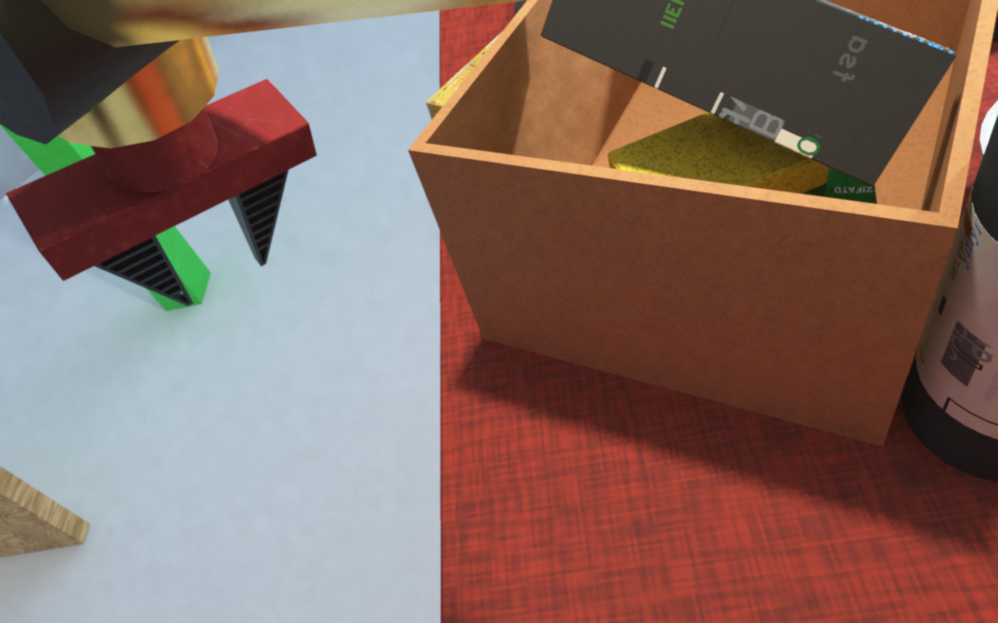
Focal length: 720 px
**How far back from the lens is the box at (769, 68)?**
36.2 cm

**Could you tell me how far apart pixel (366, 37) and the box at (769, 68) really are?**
255.7 cm

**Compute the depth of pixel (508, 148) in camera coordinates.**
47.8 cm

